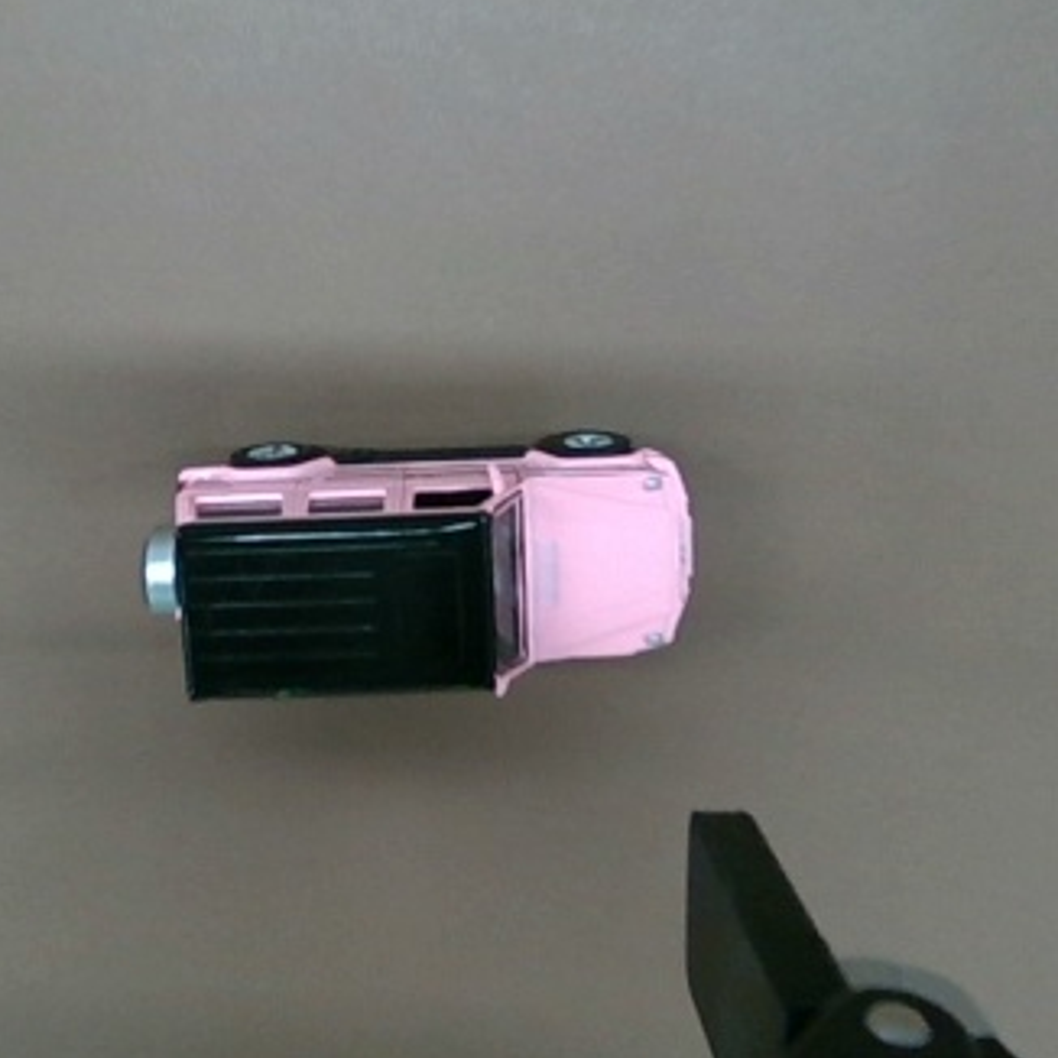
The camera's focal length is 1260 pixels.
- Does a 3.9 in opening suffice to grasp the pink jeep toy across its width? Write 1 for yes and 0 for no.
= 1
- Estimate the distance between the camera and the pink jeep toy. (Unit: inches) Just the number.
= 11.2
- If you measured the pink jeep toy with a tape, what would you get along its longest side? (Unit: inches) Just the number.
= 5.1
